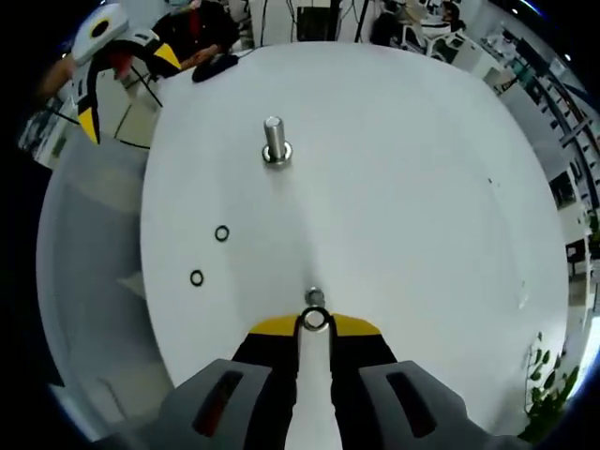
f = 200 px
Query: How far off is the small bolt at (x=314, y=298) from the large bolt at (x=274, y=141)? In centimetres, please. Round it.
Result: around 16 cm
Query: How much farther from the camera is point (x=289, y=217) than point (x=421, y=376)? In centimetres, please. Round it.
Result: around 17 cm
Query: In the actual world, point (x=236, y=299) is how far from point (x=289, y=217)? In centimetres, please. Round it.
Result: around 10 cm
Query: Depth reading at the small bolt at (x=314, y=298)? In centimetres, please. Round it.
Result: around 19 cm
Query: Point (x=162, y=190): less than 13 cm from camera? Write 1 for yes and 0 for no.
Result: 0
